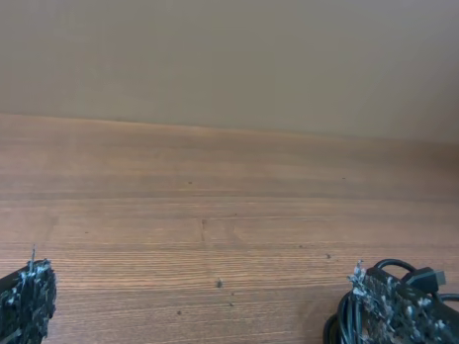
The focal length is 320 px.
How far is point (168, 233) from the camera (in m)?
0.36
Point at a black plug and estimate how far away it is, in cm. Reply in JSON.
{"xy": [425, 279], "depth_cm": 27.2}
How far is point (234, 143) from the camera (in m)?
0.59
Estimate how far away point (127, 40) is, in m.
0.54
